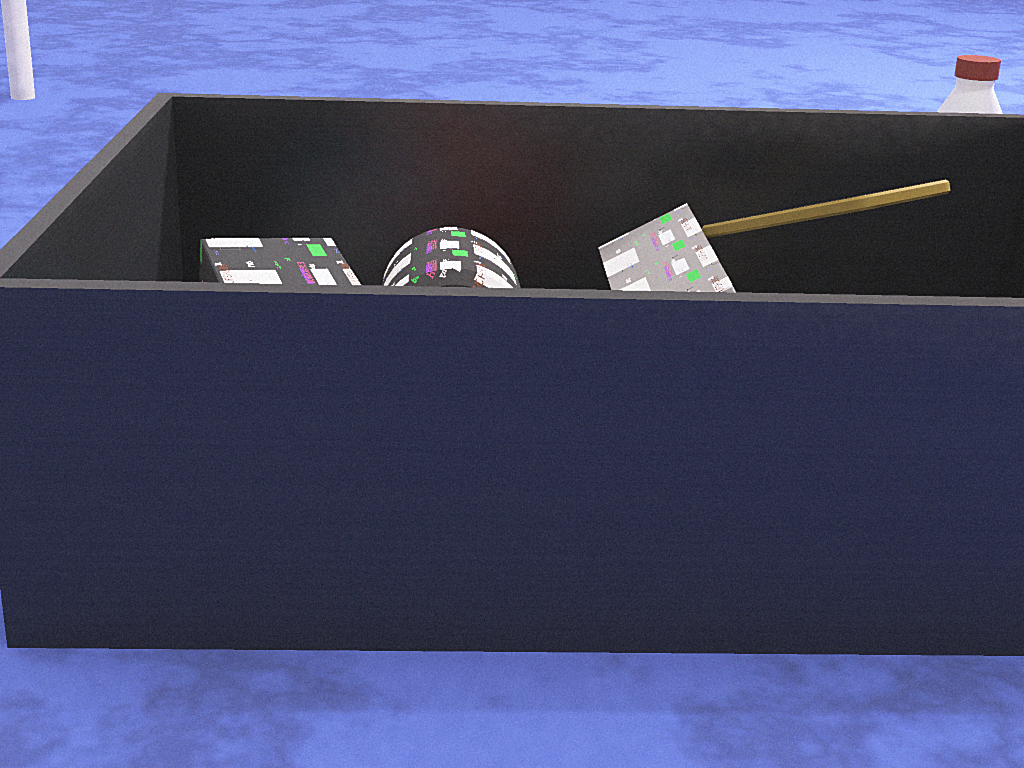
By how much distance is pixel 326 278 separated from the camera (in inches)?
29.88

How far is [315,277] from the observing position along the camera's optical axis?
0.758 metres

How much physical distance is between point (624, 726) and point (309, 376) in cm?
19.7

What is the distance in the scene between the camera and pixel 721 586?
63.5 cm

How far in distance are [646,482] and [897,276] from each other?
1.479 feet

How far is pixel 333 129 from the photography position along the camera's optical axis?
3.086 feet

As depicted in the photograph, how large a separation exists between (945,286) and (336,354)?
561 mm

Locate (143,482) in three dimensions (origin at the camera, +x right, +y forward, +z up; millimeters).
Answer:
(-157, 605, -42)

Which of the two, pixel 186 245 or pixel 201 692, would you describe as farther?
pixel 186 245

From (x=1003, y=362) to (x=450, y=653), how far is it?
27.2 centimetres

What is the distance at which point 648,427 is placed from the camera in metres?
0.604

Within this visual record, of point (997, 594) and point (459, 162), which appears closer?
point (997, 594)

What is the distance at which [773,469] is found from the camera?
613 millimetres

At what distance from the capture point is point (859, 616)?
0.643 m

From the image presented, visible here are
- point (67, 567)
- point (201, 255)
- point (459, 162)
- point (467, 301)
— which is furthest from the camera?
point (459, 162)

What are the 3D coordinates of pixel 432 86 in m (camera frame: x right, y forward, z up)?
(-0.105, 1.879, 0.394)

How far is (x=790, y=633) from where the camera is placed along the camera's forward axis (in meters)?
0.646

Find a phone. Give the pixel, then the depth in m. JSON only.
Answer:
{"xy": [829, 208], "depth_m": 0.798}
